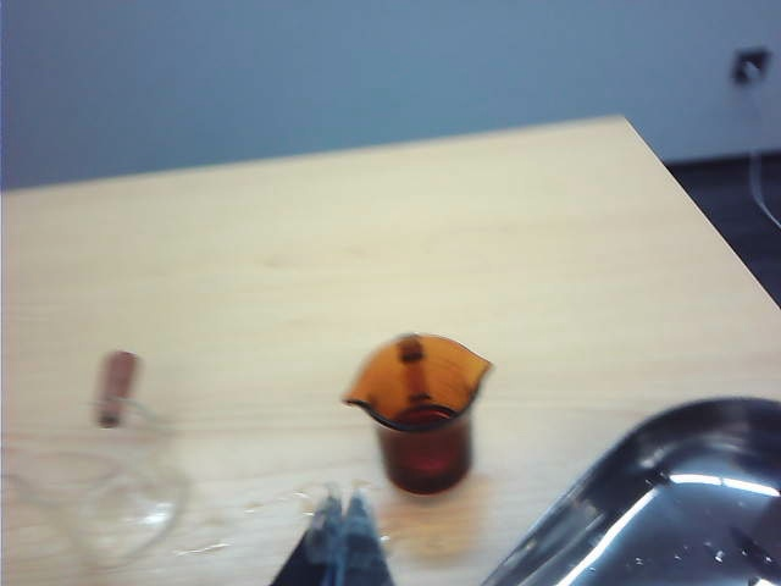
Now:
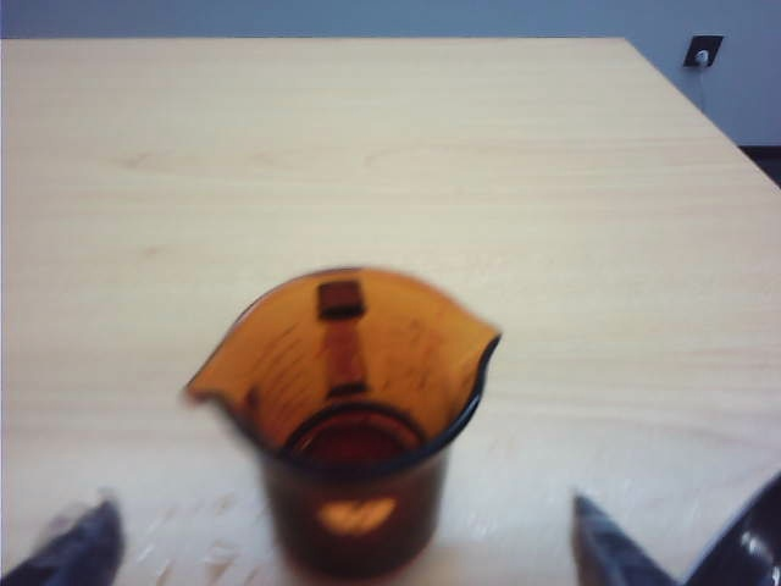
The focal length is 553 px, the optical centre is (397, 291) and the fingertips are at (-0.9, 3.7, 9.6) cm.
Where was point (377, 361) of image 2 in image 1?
[430, 382]
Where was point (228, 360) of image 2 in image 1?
[359, 385]
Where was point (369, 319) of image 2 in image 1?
[425, 360]
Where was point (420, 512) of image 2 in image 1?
[457, 453]
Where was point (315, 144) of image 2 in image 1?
[387, 236]
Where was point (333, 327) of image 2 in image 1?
[408, 366]
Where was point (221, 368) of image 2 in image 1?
[357, 389]
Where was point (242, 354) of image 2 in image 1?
[365, 381]
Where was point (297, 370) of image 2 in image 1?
[392, 388]
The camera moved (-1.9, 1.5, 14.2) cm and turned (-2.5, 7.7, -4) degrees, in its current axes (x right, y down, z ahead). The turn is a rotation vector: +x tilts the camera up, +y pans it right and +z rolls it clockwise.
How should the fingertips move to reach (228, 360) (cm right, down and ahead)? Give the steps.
In image 1: (359, 385)
Lens distortion: small
With the camera's turn undone = (359, 385) rotated by (2.5, -7.7, 4) degrees = (278, 356)
Shift in x = 278 - 228 = 50 px
Pixels from centre = 278 - 397 = -119 px
Depth = (focal length * move right - pixels from centre * move ahead) / shift = (553 * (-1.9) - (-119) * 14.2) / 50 = (-1050.7 - (-1689.8)) / 50 = 639.1 / 50 = 12.8 cm
Right of the camera = (x - centre x) * depth / focal length = (228 - 397) * 12.8 / 553 = -3.9 cm
Down from the camera = (y - centre y) * depth / focal length = (360 - 291) * 12.8 / 553 = 1.6 cm
From the fingertips = (right, down, depth) - fingertips = (-3.9, 1.6, 12.8) - (-0.9, 3.7, 9.6) = (-3.0, -2.1, 3.2) cm
Between the fingers? no
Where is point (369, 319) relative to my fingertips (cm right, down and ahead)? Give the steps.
In image 1: (425, 360)
Lens distortion: small, but there's too little parallax to triangulate reliably
Depth by eye ≈ 15.1 cm
Right of the camera = (x - centre x) * depth / focal length = (369 - 397) * 15.1 / 553 = -0.8 cm
Down from the camera = (y - centre y) * depth / focal length = (319 - 291) * 15.1 / 553 = 0.8 cm
From the fingertips = (right, down, depth) - fingertips = (-0.8, 0.8, 15.1) - (-0.9, 3.7, 9.6) = (0.1, -2.9, 5.5) cm
Between the fingers? no
